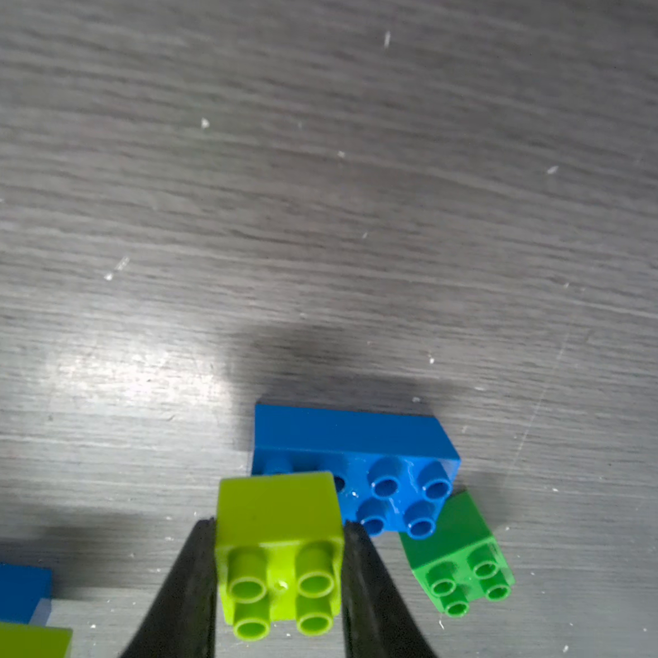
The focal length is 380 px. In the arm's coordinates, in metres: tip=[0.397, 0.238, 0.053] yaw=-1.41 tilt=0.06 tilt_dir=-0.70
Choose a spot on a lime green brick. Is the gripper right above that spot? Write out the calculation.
Lime green brick: at (281, 542)
Going straight down, the gripper lands at: (293, 540)
Error right in the image ~ -0.004 m
Error up in the image ~ 0.009 m
Image right, in the arm's axes = (cos(yaw), sin(yaw)) = (cos(-1.41), sin(-1.41)) = (0.160, -0.987)
Image up, in the arm's axes = (-sin(yaw), cos(yaw)) = (0.987, 0.160)
Move = error right * image right + error up * image up = -0.004 * (0.160, -0.987) + 0.009 * (0.987, 0.160) = (0.008, 0.005) m
Goal = tip + move = (0.397, 0.238) + (0.008, 0.005) = (0.405, 0.243) m
Distance to move = sqrt(0.008**2 + 0.005**2) = 0.009 m
Lined up (within 0.02 m)? 0.009 < 0.02, so yes
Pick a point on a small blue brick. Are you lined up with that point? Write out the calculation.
Small blue brick: at (392, 459)
Going straight down, the gripper lands at: (293, 540)
Error right in the image ~ 0.029 m
Error up in the image ~ 0.005 m
Image right, in the arm's axes = (cos(yaw), sin(yaw)) = (cos(-1.41), sin(-1.41)) = (0.160, -0.987)
Image up, in the arm's axes = (-sin(yaw), cos(yaw)) = (0.987, 0.160)
Move = error right * image right + error up * image up = 0.029 * (0.160, -0.987) + 0.005 * (0.987, 0.160) = (0.010, -0.028) m
Goal = tip + move = (0.397, 0.238) + (0.010, -0.028) = (0.407, 0.210) m
Distance to move = sqrt(0.010**2 + (-0.028)**2) = 0.030 m
Lined up (within 0.02 m)? 0.030 >= 0.02, so no
